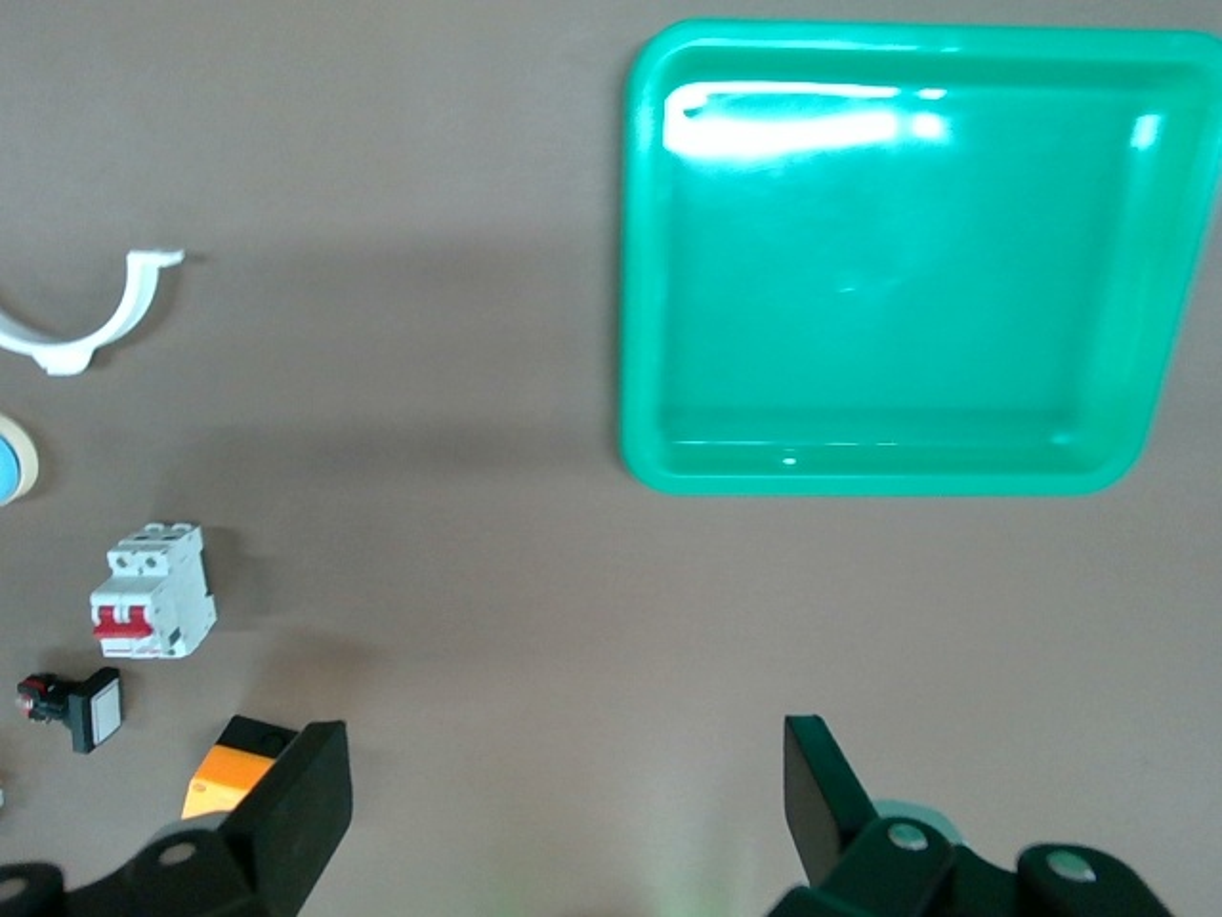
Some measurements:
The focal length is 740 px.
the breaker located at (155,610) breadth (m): 0.067
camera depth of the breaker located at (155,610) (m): 0.441
